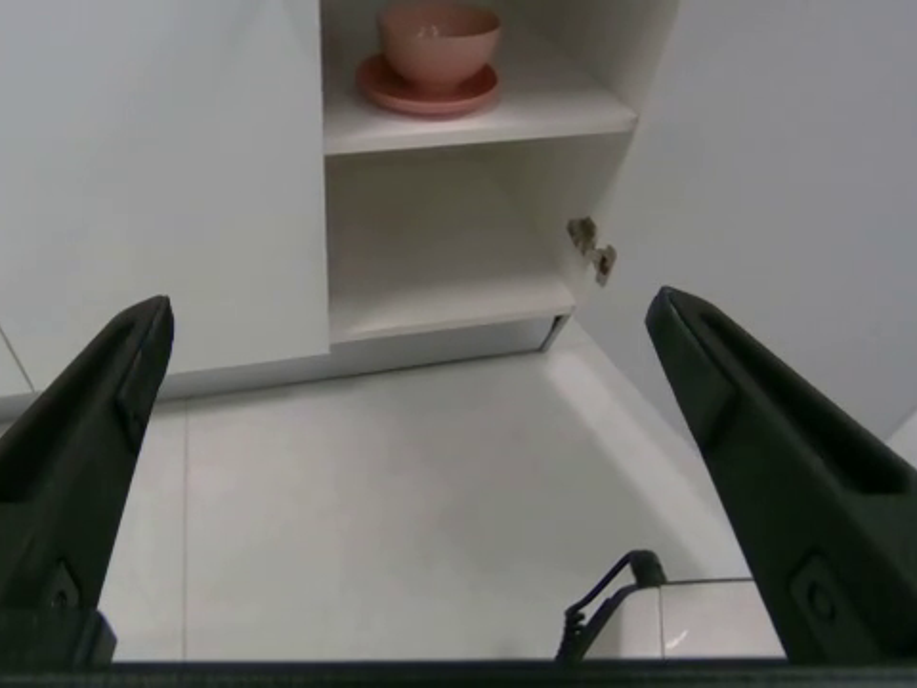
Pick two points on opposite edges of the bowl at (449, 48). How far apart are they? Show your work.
True size ≈ 12.7 cm
Edge pixels: (383, 48), (493, 48)
Size in the image = 493 − 383 = 110 px
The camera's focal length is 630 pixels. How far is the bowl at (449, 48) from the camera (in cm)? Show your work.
Distance = focal length × true size / size in the image = 630 × 12.7 / 110 = 72.7 cm
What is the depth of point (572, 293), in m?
0.924
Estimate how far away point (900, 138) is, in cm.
48.1
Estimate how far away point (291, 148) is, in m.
0.643
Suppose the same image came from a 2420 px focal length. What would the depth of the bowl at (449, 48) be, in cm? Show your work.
Distance = focal length × true size / size in the image = 2420 × 12.7 / 110 = 279.4 cm
